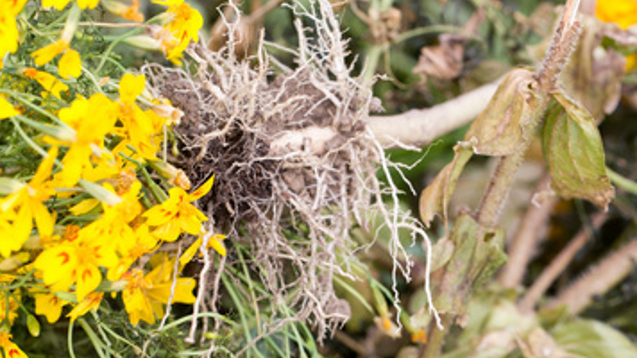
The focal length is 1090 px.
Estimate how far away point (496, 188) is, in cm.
39.6
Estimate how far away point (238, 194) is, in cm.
37.1
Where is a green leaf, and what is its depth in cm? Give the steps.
Location: (575, 153)
Edges: (555, 93), (598, 206)
Size in pixels = √((598 − 555)² + (206 − 93)²) = 121 px
Physical size ≈ 4.3 cm
Distance from the camera = focal length × physical size / size in pixels = 1090 × 4.3 / 121 = 38.7 cm
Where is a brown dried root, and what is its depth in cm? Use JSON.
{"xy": [292, 154], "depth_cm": 36.2}
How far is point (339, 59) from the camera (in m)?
0.379
